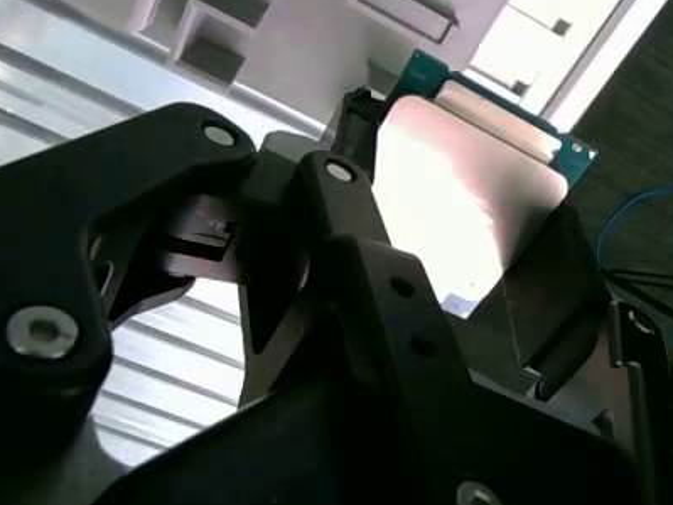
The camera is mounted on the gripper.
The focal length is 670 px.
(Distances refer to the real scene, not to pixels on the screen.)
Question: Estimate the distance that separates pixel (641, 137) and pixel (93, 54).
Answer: About 112.8 cm

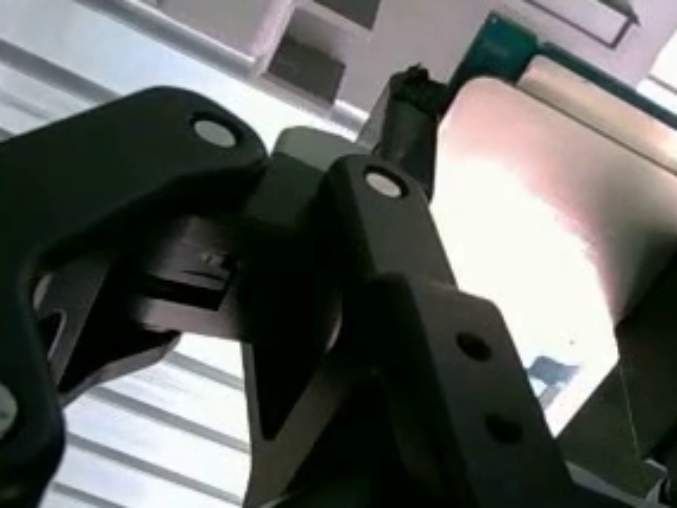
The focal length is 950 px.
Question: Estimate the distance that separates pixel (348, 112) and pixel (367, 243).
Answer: About 29.5 cm

